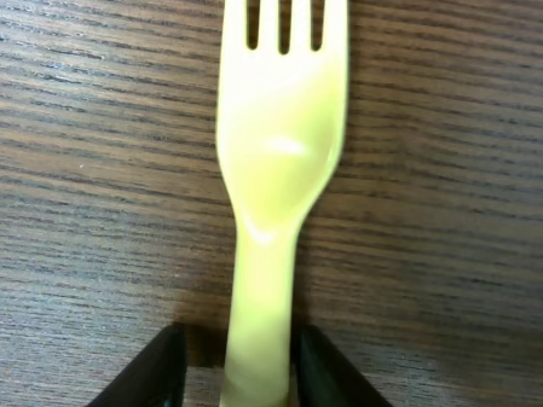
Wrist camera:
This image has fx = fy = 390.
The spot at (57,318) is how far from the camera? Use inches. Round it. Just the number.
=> 4
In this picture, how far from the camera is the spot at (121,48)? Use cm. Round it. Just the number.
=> 8
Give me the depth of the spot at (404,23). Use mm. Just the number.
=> 82
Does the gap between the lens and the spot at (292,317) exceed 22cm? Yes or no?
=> no
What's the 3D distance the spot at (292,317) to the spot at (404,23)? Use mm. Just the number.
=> 70
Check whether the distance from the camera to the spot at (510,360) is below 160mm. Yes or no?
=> yes
